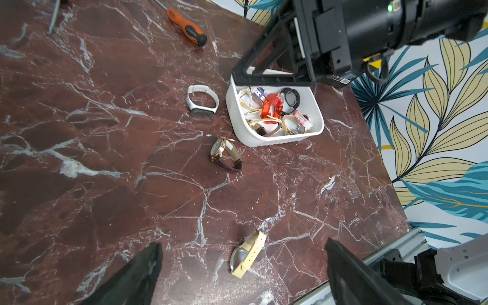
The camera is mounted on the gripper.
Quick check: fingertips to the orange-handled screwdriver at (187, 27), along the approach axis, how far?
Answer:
Estimated 0.396 m.
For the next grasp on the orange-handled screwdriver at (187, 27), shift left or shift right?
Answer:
From what I can see, left.
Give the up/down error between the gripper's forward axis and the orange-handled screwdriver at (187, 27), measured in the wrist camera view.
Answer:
Estimate: 0.148 m up.
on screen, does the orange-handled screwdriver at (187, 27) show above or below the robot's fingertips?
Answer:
The orange-handled screwdriver at (187, 27) appears above the robot's fingertips in the 2D image.
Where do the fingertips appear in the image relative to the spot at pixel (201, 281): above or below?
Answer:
In the image, the fingertips are above the spot at pixel (201, 281).
